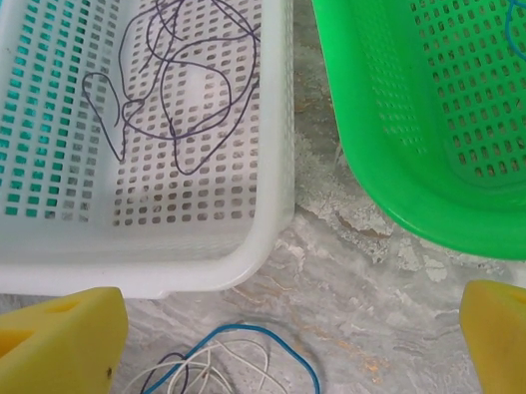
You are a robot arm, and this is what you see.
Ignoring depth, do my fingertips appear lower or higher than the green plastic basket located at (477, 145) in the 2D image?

lower

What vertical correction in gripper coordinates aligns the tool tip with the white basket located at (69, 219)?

120 mm down

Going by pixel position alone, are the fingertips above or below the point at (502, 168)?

below

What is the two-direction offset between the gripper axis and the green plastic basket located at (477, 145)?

115 mm to the right, 24 mm down

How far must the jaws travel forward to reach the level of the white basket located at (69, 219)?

207 mm

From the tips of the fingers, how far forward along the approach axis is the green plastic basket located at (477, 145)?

148 mm

